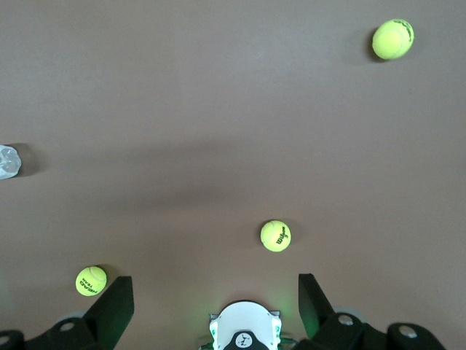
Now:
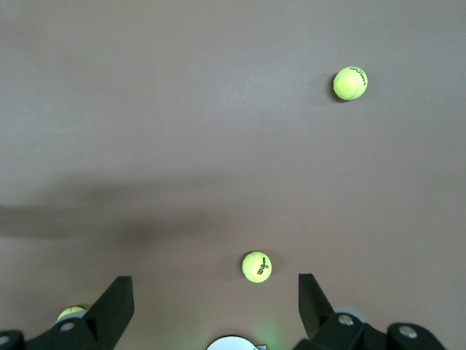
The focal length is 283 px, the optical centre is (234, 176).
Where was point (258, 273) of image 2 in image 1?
[277, 242]
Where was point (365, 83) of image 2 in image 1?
[410, 39]
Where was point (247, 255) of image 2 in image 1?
[267, 224]
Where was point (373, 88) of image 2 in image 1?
[418, 46]
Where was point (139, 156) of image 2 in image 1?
[156, 117]
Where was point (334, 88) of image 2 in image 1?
[373, 45]
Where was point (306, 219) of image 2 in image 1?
[330, 189]
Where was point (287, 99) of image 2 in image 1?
[318, 57]
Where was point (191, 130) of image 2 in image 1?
[211, 89]
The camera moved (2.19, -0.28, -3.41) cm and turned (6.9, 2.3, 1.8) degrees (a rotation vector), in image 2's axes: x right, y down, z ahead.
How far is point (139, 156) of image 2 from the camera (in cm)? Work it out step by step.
Same point in image 1: (156, 117)
Lens distortion: small
Corrected for the turn = (156, 117) rotated by (-6.9, -2.3, -1.8) degrees = (144, 154)
Disparity in x = 144 - 139 = 5 px, too small to triangulate
Estimated depth ≈ 63.7 cm
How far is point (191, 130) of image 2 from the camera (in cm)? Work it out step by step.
Same point in image 1: (211, 89)
Lens distortion: small
Corrected for the turn = (211, 89) rotated by (-6.9, -2.3, -1.8) degrees = (198, 126)
Disparity in x = 198 - 191 = 7 px, too small to triangulate
Estimated depth ≈ 63.0 cm
